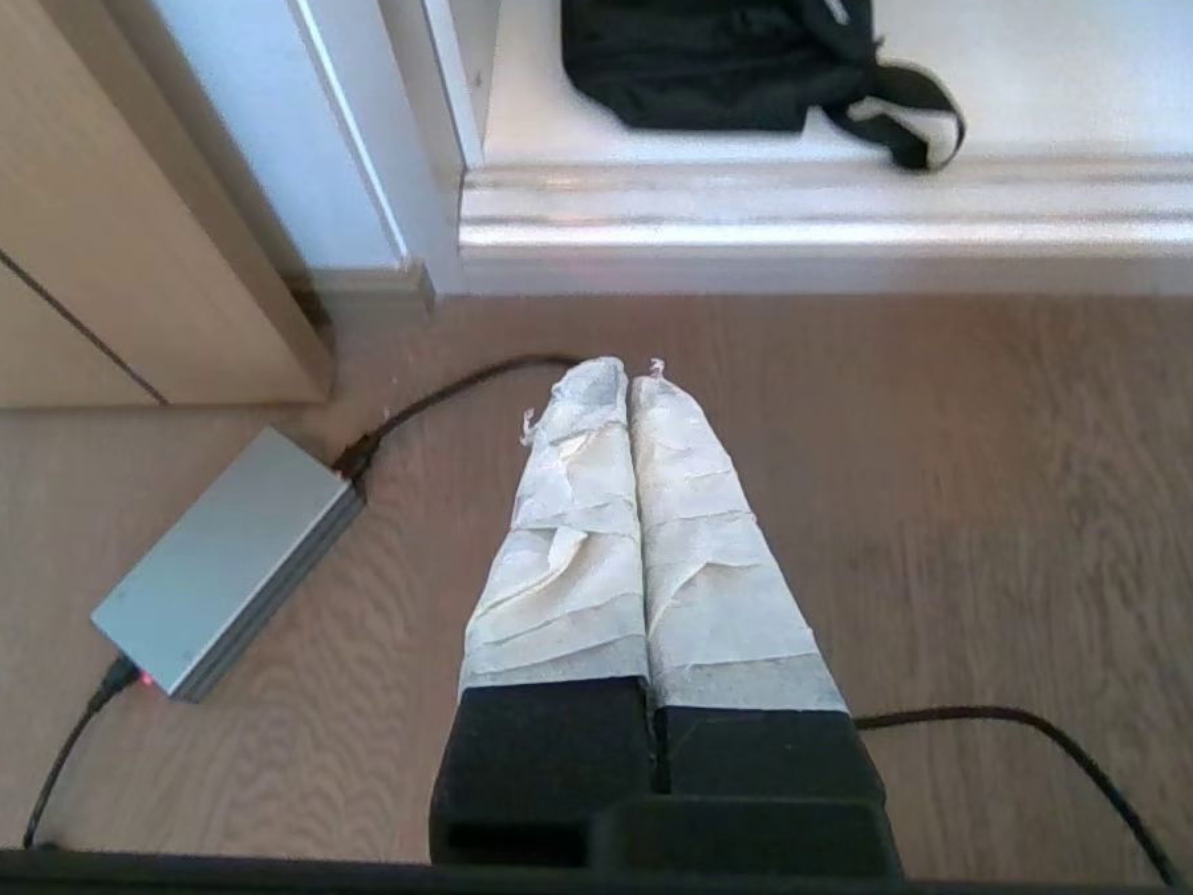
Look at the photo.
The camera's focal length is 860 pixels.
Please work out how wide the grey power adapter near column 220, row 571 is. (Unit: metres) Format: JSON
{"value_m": 0.11}
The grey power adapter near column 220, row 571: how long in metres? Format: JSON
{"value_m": 0.22}
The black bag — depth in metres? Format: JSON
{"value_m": 0.76}
